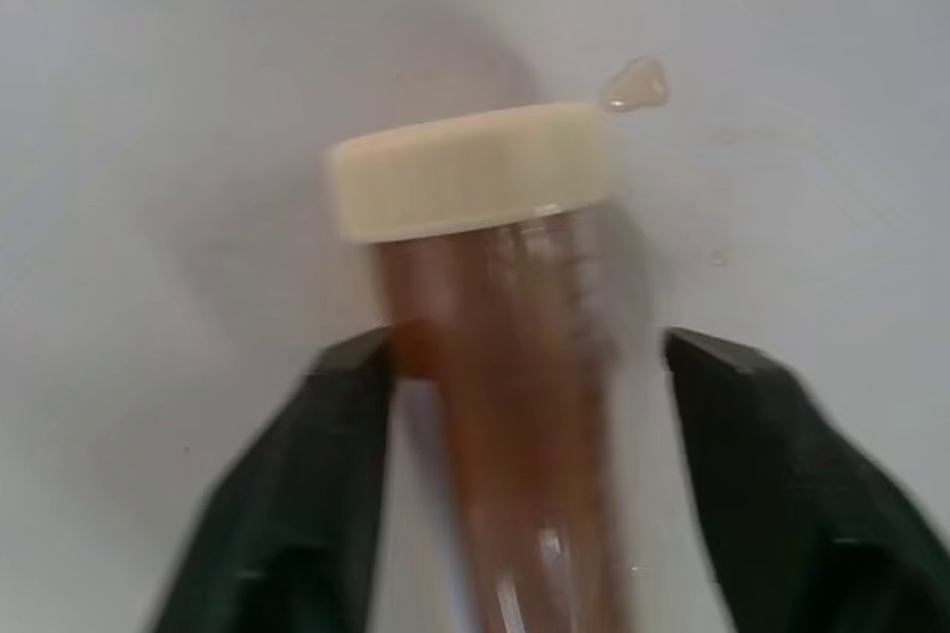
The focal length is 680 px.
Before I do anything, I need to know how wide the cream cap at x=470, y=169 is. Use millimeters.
13mm.

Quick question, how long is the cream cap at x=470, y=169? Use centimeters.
3.7cm.

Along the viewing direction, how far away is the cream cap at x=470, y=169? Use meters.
0.081m.

